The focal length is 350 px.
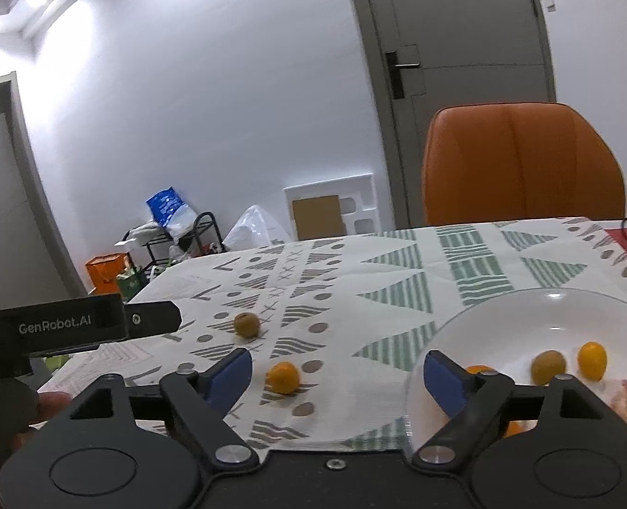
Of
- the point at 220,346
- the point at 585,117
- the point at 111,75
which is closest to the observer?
the point at 220,346

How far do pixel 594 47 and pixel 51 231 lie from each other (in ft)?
10.690

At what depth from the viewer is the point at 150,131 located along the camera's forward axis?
5.891ft

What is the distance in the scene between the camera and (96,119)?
182.9 centimetres

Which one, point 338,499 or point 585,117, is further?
point 585,117

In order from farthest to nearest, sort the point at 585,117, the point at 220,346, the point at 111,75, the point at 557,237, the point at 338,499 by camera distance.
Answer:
the point at 111,75 > the point at 585,117 > the point at 557,237 > the point at 220,346 > the point at 338,499

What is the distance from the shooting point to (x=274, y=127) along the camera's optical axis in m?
1.641

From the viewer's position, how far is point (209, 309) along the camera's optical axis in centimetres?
40.5

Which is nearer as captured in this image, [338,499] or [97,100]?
[338,499]

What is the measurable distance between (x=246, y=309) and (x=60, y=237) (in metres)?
2.553

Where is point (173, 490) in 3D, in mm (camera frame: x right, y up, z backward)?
(-23, -37, -43)

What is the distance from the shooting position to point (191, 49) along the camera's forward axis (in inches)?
60.42

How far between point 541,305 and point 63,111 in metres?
2.787

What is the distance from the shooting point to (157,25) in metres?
1.497

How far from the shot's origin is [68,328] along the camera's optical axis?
0.380 feet

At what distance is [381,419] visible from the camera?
0.210 m

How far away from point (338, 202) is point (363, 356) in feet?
4.776

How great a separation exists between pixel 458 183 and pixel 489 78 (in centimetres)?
108.1

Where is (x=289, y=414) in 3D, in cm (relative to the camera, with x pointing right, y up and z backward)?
(-1.9, -11.7, -23.5)

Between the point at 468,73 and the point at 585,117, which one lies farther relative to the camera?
the point at 468,73

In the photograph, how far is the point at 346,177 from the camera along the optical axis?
5.455 feet

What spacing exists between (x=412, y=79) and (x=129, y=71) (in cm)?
159.5

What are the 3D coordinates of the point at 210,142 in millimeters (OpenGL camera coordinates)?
(-561, 606, -1748)
